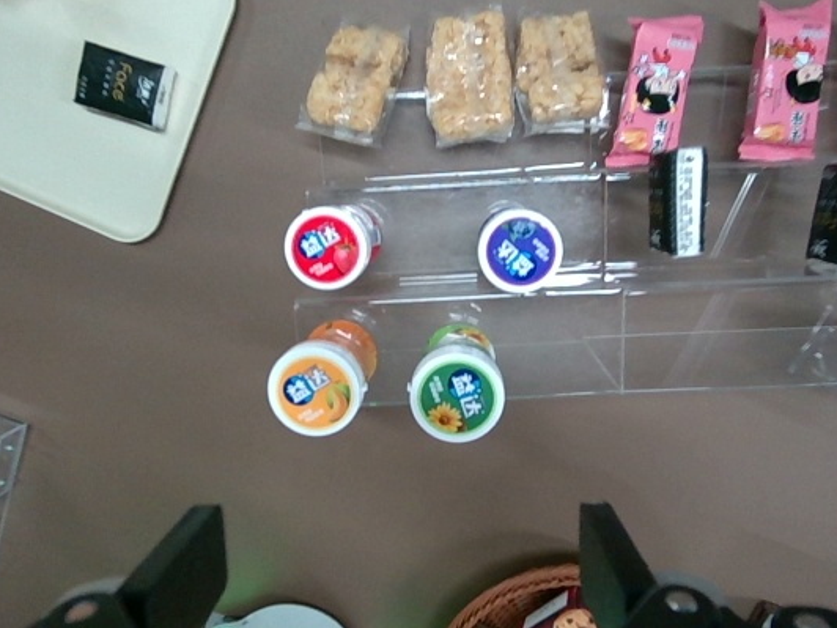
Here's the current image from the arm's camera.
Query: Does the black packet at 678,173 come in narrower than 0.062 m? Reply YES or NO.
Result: YES
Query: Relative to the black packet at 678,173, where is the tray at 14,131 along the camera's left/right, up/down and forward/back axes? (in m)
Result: 0.558 m left, 0.072 m up and 0.148 m forward
